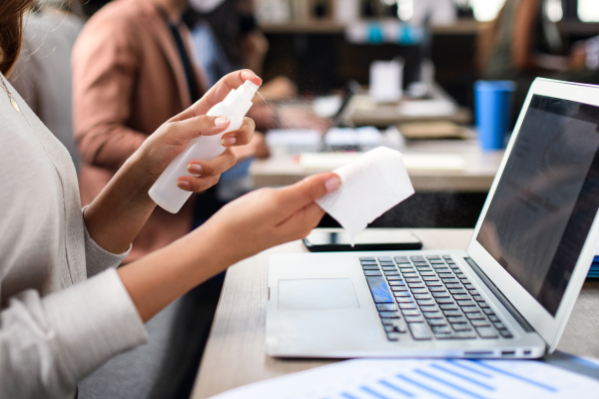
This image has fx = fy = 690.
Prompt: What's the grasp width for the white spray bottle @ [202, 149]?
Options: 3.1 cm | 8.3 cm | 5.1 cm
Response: 3.1 cm

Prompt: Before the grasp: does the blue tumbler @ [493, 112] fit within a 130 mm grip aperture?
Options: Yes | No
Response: Yes

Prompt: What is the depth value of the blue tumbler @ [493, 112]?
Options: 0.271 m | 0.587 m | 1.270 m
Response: 1.270 m

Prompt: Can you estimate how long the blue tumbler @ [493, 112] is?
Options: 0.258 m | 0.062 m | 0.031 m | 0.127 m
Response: 0.127 m

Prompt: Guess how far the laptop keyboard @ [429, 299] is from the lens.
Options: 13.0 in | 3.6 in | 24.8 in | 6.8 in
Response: 24.8 in

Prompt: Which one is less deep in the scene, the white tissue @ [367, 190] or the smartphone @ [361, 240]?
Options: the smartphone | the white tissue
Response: the white tissue

